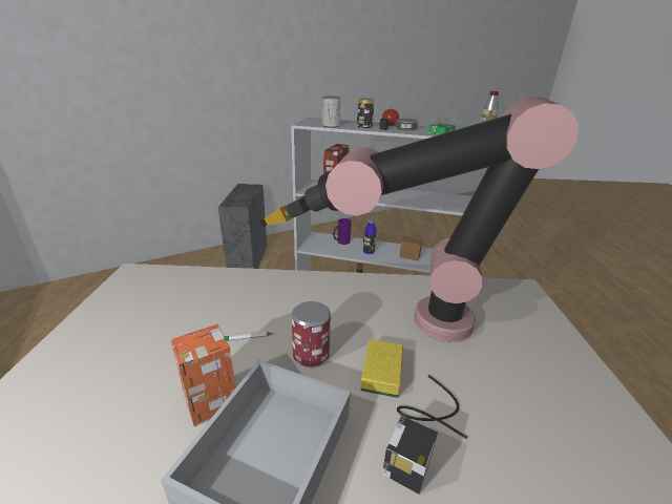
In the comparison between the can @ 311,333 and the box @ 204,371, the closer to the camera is the box.
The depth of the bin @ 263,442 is 566 mm.
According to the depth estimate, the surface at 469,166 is 618 mm from the camera.
